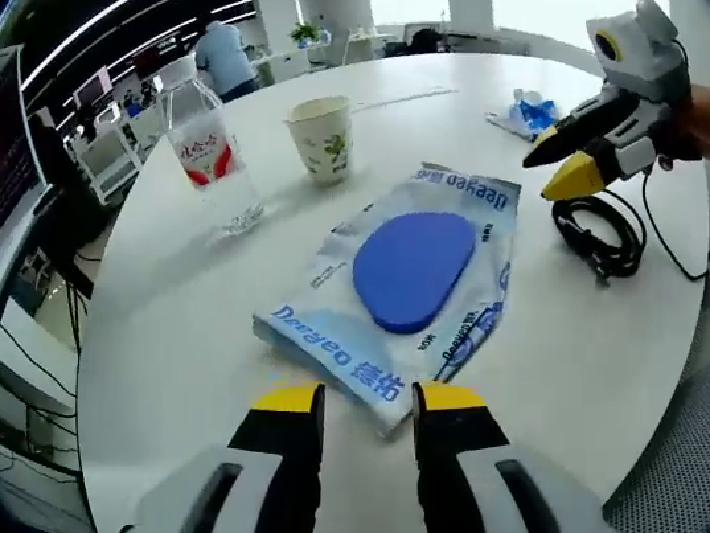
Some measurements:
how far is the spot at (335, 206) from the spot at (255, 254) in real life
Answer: 8.6 centimetres
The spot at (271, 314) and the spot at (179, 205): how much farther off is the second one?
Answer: 15.6 centimetres
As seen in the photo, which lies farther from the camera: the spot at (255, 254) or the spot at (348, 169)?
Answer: the spot at (348, 169)
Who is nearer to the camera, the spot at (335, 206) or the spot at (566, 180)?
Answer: the spot at (566, 180)
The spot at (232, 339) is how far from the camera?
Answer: 18.3 centimetres
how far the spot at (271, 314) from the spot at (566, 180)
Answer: 22.5 centimetres
